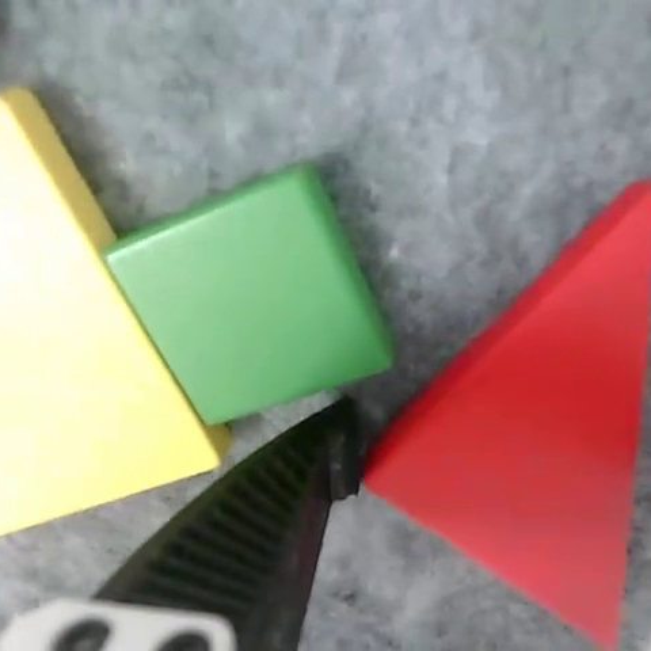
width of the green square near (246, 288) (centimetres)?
Approximately 3.6 centimetres.
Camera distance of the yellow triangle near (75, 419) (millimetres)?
Approximately 111 millimetres.
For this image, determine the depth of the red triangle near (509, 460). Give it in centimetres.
Approximately 11.2 centimetres.
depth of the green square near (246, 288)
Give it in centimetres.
Approximately 9.8 centimetres.
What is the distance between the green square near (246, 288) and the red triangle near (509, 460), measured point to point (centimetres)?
Approximately 5.6 centimetres.
